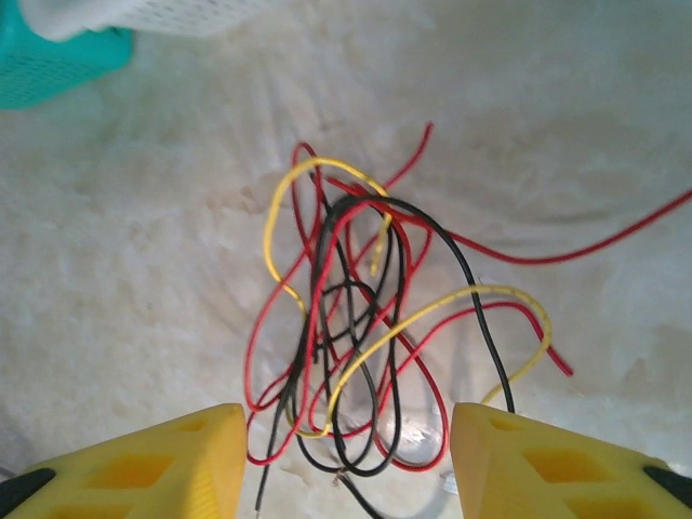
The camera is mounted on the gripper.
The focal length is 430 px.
What is the distance between the camera and the spot at x=196, y=37 in centimeters? No need to be exact. Digits only.
Answer: 32
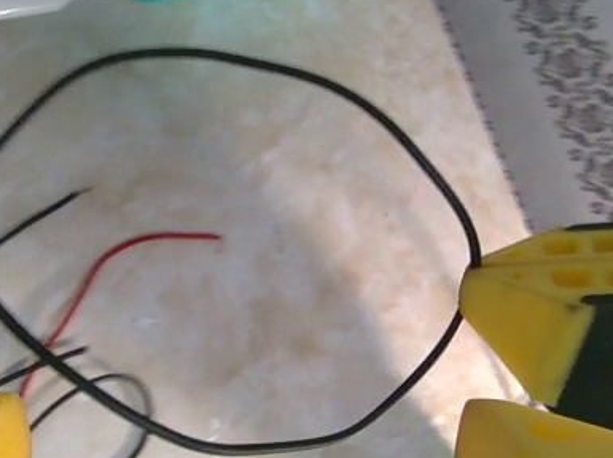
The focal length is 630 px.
What is the distance between the camera and the spot at x=405, y=123 in centimeters? No need to be exact. Digits only.
Answer: 56
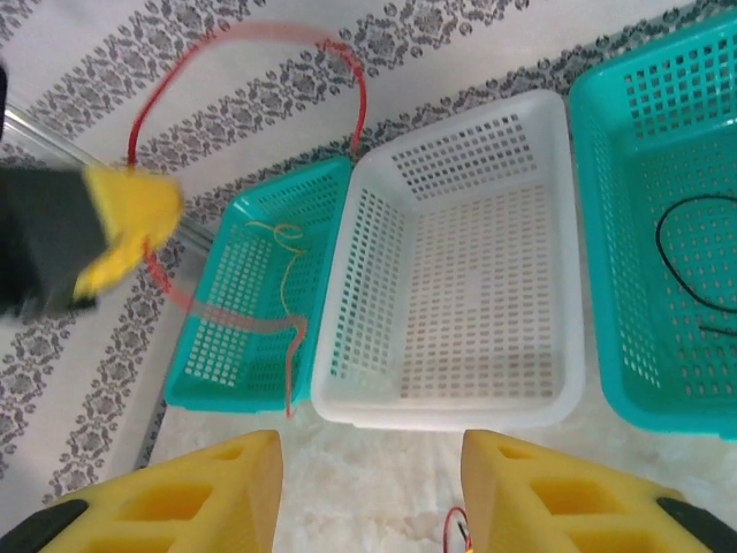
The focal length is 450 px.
What is the distance between the camera and the spot at x=151, y=381 in centimeters? No need to be exact. Digits only.
Answer: 84
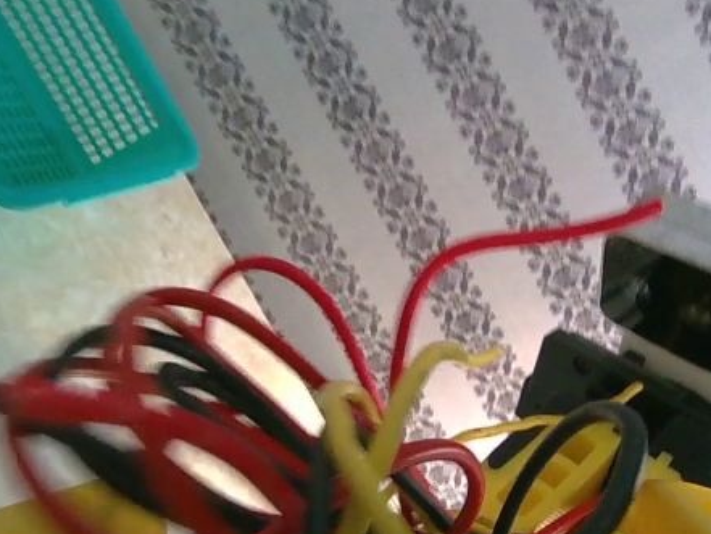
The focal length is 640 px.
What is the distance between the camera and the spot at x=84, y=246 in centimeters? No need to be exact. Digits only.
Answer: 58
